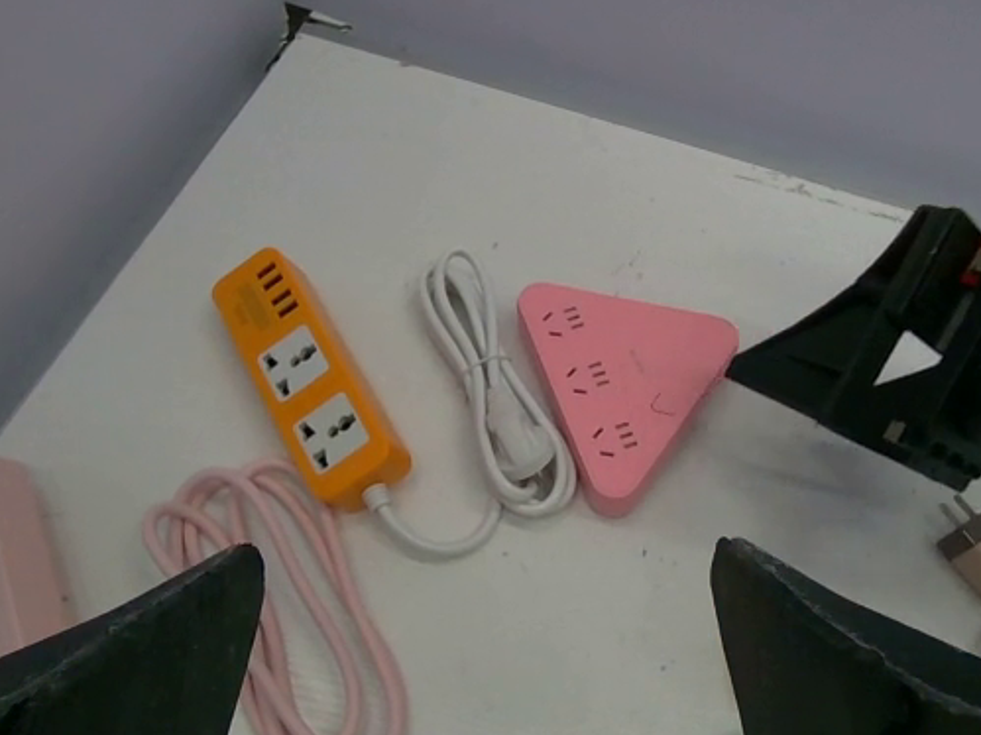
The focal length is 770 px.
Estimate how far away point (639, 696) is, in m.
0.387
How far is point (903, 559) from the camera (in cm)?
44.4
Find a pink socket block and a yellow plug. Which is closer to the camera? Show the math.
Pink socket block: pixel (630, 366), depth ~ 44.1 cm
Yellow plug: pixel (337, 433), depth ~ 39.8 cm
Compare the depths: 39.8 < 44.1
Closer to the camera: yellow plug
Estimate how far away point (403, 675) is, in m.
0.379
